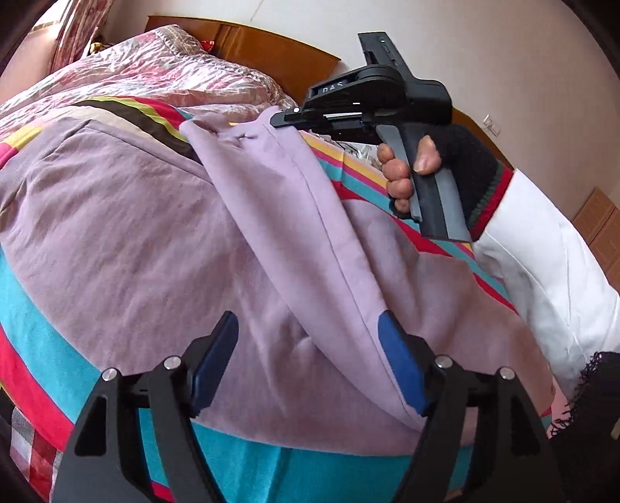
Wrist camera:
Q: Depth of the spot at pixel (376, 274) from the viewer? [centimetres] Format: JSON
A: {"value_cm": 20.5}
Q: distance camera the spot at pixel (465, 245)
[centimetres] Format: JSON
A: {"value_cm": 52.1}
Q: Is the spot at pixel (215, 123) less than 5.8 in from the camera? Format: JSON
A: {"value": false}
